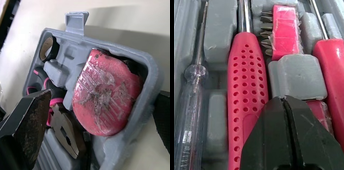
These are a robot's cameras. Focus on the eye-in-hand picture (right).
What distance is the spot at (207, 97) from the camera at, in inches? 4.3 in
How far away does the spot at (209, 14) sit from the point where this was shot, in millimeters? 133 mm
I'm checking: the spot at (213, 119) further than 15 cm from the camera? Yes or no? No
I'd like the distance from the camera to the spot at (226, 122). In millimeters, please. 100 mm
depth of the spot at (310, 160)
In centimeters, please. 5.8 cm
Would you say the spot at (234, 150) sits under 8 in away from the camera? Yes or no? Yes
